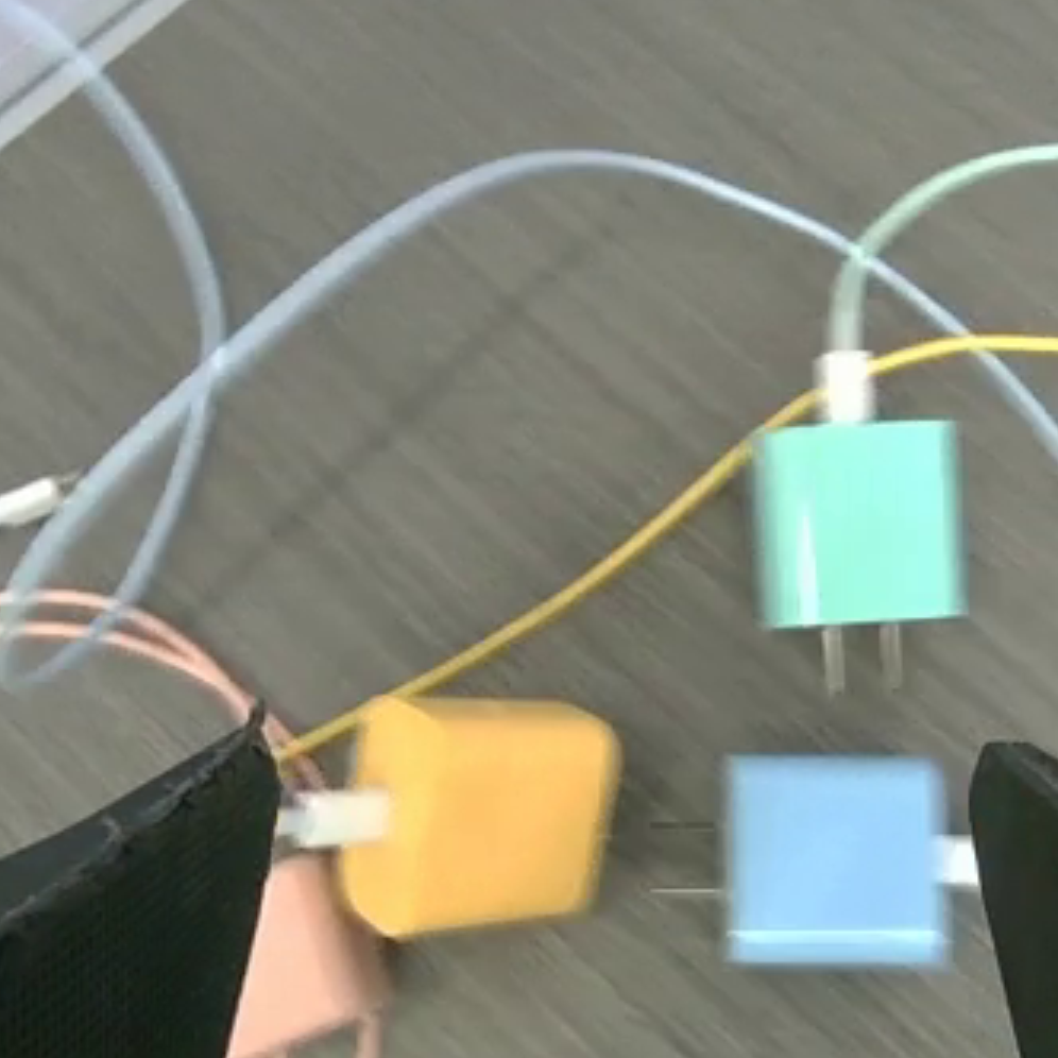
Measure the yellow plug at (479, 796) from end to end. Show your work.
Real size ≈ 4.1 cm
Opposite edges: (476, 924), (482, 701)
Size in pixels = √((482 − 476)² + (924 − 701)²) = 223 px
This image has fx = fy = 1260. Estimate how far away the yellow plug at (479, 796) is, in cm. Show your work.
Depth = focal length × real size ÷ size in pixels = 1260 × 4.1 ÷ 223 = 23.2 cm
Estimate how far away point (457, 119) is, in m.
0.320
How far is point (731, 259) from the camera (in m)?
0.312
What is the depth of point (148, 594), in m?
0.283
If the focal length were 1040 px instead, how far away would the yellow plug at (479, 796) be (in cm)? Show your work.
Depth = focal length × real size ÷ size in pixels = 1040 × 4.1 ÷ 223 = 19.1 cm
